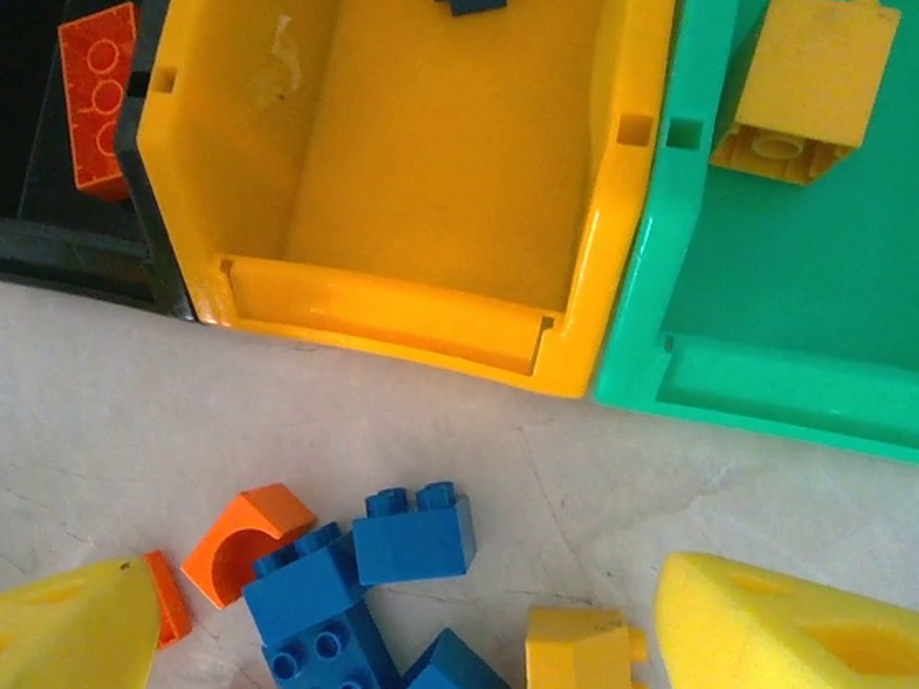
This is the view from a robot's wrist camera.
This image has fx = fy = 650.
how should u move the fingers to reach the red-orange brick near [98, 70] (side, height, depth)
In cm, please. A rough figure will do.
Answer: 11 cm left, 6 cm up, 19 cm forward
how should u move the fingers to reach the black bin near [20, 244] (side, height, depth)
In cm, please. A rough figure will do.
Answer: 13 cm left, 1 cm up, 14 cm forward
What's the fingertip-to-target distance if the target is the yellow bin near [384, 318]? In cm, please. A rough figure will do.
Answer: 10 cm
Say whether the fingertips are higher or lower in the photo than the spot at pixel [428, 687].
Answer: higher
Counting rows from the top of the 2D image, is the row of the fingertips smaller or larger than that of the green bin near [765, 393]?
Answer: larger
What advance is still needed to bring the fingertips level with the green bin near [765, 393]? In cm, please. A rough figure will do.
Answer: 7 cm
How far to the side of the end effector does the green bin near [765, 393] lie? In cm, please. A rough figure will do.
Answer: 9 cm right
